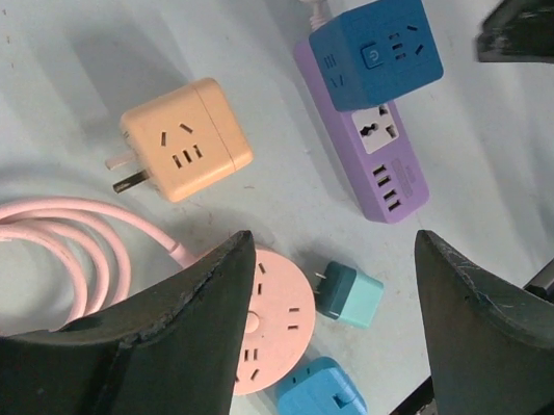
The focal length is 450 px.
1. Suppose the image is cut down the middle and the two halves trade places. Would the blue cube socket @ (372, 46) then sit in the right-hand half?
no
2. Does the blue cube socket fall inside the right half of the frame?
yes
